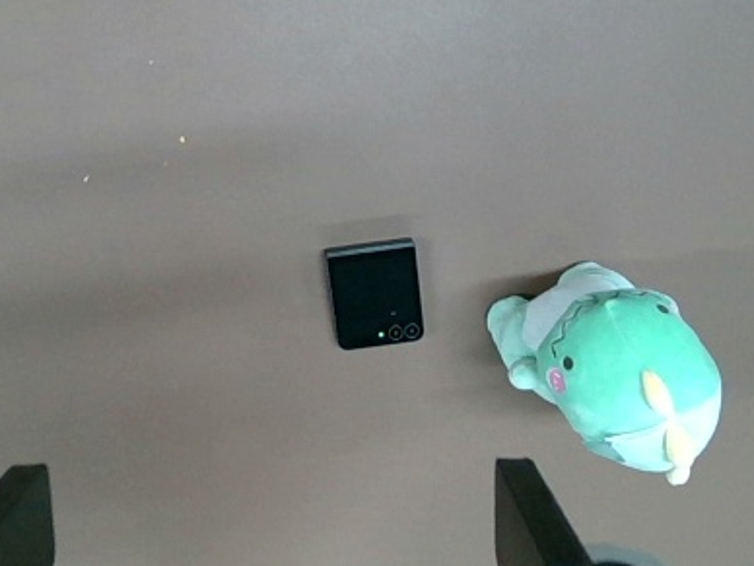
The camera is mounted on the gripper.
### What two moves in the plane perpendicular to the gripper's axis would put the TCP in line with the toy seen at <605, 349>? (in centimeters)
right by 18.2 / down by 6.1

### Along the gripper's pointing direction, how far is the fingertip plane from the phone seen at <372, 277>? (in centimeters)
42.8

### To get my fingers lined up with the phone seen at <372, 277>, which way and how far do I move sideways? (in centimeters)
right by 5.3

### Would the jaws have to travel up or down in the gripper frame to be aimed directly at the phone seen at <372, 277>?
down

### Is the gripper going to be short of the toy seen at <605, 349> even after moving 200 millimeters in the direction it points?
Yes.

